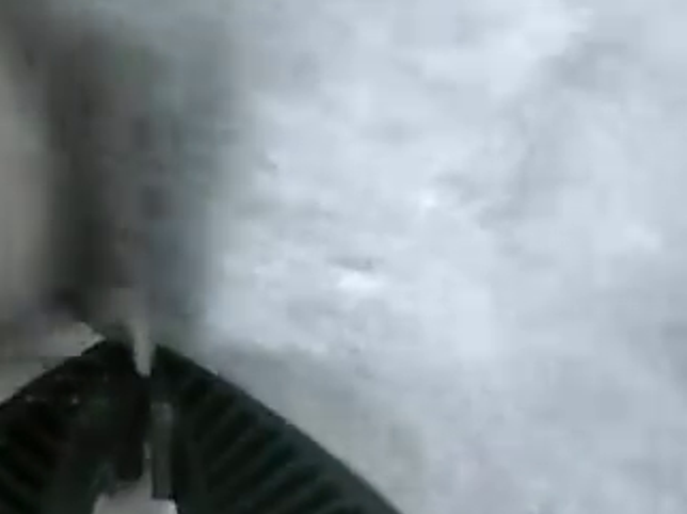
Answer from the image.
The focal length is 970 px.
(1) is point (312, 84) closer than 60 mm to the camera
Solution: No
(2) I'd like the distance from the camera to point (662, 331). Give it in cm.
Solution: 12.3 cm
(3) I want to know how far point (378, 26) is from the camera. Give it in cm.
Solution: 9.9 cm
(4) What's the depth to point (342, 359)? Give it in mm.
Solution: 125 mm
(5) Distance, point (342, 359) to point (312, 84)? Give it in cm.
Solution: 3.9 cm
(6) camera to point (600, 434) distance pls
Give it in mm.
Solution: 133 mm
